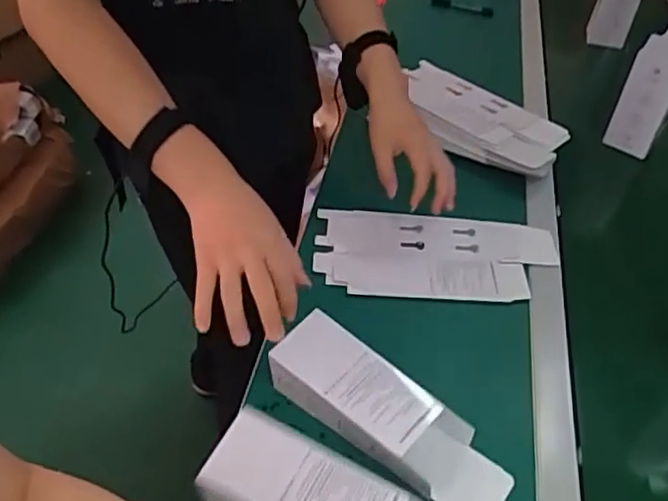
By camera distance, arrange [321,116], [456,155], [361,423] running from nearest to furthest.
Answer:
[361,423], [456,155], [321,116]

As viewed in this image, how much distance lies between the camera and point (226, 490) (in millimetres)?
519

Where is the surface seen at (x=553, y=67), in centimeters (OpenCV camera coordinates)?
(45.4, -37.8, 132.5)

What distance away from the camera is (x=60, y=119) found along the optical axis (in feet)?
6.019

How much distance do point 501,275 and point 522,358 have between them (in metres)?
0.122

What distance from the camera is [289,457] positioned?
21.11 inches

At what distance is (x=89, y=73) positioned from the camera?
609 mm

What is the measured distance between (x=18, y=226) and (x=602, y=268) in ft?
4.800

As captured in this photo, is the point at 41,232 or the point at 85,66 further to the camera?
the point at 41,232

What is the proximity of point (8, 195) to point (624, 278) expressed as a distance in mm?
1539

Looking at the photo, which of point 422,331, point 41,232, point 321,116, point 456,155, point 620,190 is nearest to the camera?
point 422,331

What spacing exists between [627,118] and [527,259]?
325 millimetres

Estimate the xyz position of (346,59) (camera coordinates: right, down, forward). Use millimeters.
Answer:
(18, -258, 872)

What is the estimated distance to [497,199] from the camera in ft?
2.989

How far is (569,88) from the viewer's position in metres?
1.327

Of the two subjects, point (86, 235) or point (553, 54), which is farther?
point (86, 235)

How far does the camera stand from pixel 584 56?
4.314 ft

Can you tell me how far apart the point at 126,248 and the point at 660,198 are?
0.941 m

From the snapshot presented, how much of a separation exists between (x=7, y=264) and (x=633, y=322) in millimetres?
1556

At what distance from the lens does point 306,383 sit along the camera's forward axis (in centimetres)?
60.1

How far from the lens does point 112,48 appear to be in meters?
0.602

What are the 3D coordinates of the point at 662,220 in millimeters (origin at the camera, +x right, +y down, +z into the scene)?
(608, -55, 1190)

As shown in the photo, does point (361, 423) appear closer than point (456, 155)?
Yes
